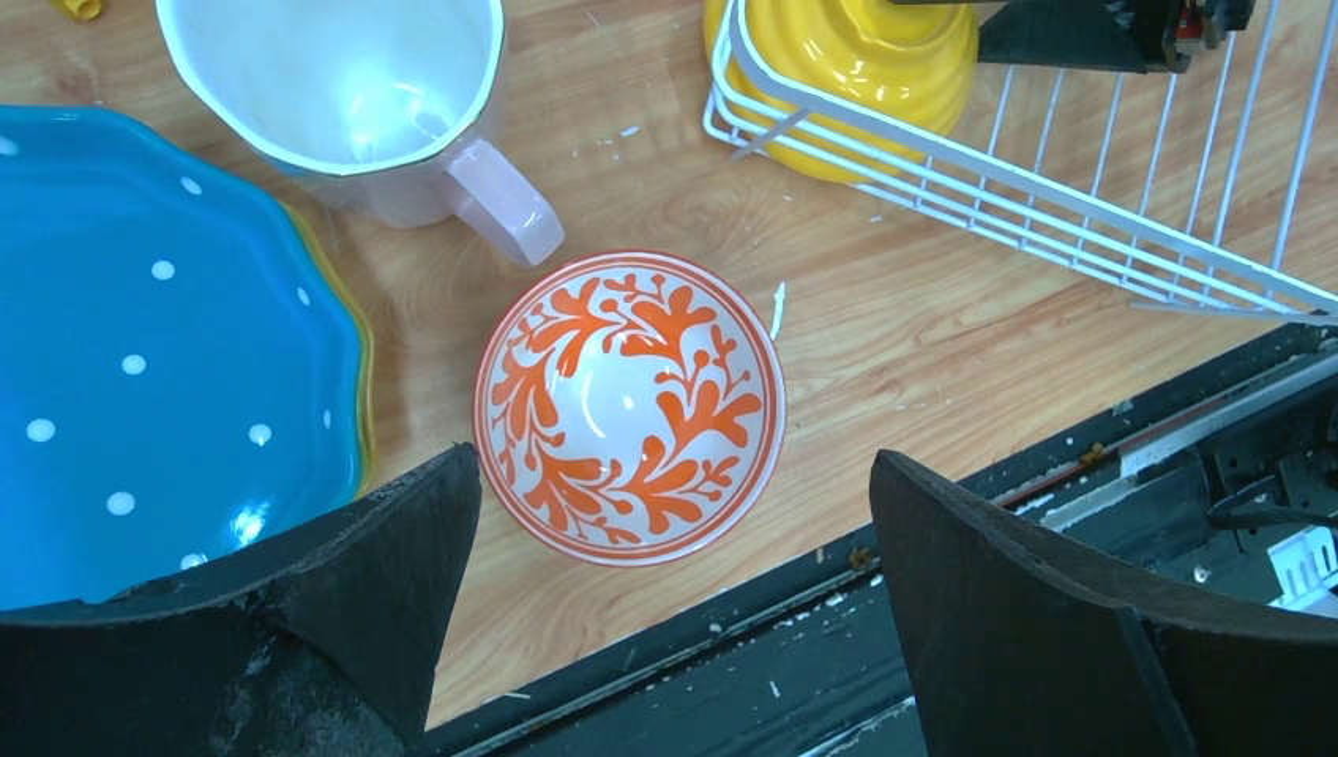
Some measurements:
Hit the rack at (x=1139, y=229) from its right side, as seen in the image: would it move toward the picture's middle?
yes
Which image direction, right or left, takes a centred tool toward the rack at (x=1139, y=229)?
right
